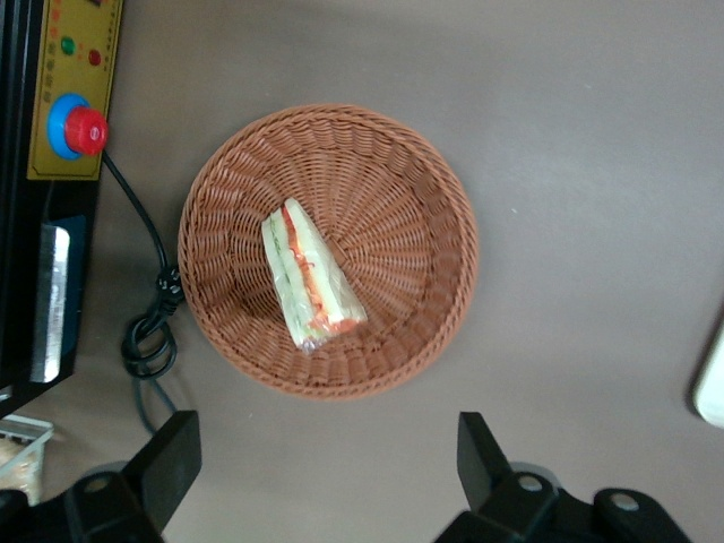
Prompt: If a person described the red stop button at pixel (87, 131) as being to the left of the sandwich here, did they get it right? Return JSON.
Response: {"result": "yes"}

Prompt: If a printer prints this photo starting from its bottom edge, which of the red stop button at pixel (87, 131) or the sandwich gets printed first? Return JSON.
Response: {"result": "the sandwich"}

